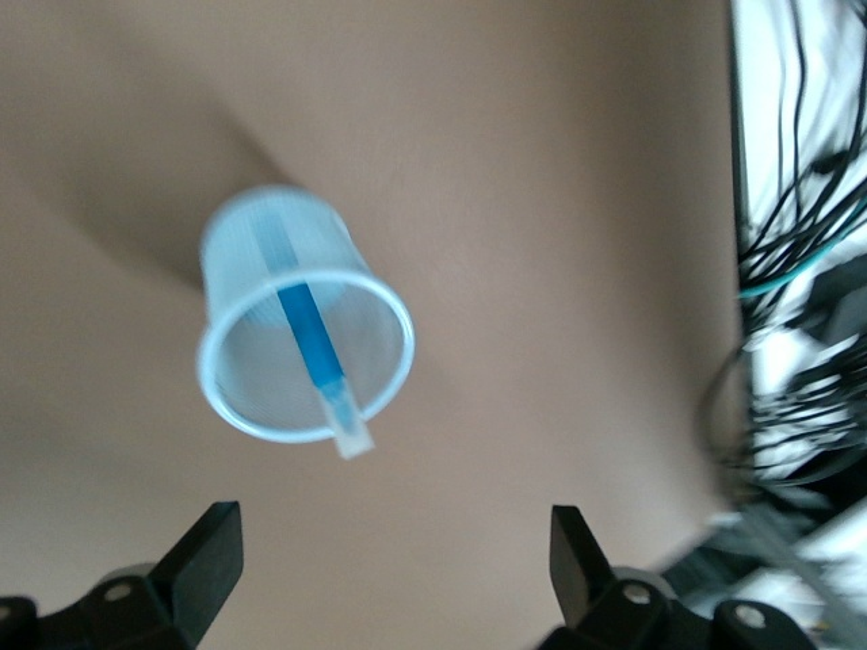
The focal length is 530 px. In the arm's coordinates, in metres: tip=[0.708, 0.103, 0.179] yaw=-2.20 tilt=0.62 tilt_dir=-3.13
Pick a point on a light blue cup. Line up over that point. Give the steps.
Light blue cup: pixel (301, 340)
Spot straight below the gripper: (326, 350)
Offset right in the image ≈ -0.009 m
Offset up in the image ≈ 0.004 m
Image right, in the arm's axes = (cos(yaw), sin(yaw)) = (cos(-2.20), sin(-2.20)) = (-0.589, -0.808)
Image up, in the arm's axes = (-sin(yaw), cos(yaw)) = (0.808, -0.589)
Move = offset right × image right + offset up × image up = -0.009 × (-0.589, -0.808) + 0.004 × (0.808, -0.589) = (0.009, 0.005) m
Target = tip + move = (0.708, 0.103) + (0.009, 0.005) = (0.717, 0.108) m
Length of the move = √(0.009² + 0.005²) = 0.010 m
Lined up to begin with (within 0.02 m)? 0.010 < 0.02, so yes
